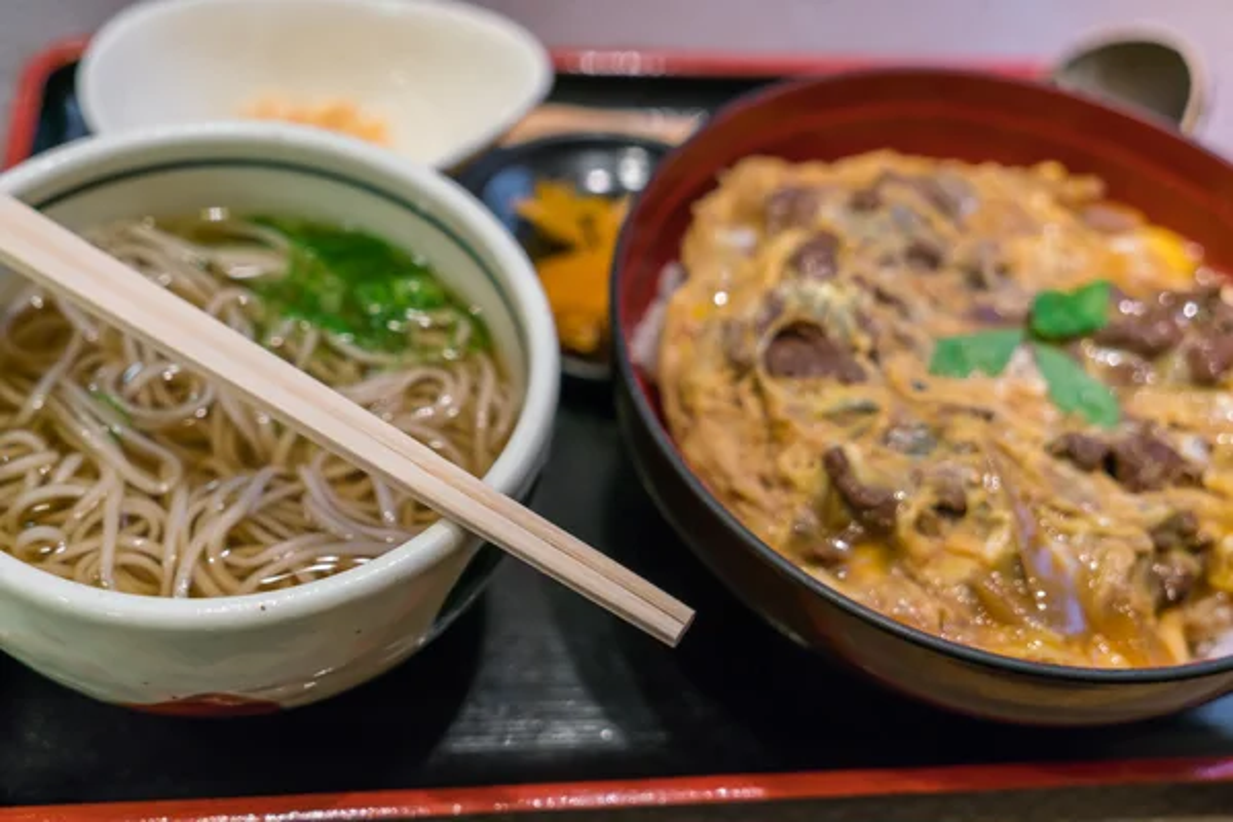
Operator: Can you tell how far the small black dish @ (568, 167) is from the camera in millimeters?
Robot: Approximately 483 mm.
